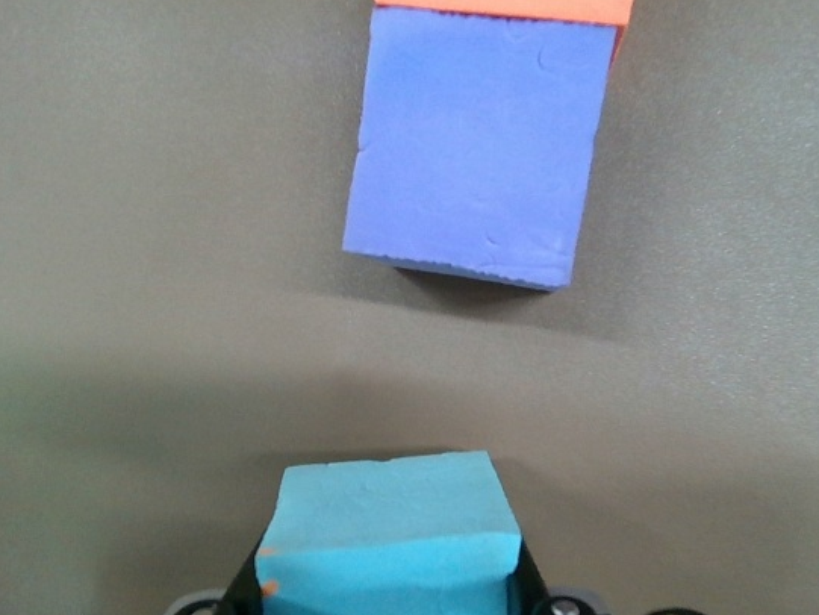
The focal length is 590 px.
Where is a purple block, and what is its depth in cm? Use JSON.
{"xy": [482, 106], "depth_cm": 14.4}
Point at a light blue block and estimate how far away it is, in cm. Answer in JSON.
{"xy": [391, 558], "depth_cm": 12.9}
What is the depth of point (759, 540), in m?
0.195
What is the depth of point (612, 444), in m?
0.201
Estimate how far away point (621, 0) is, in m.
0.138
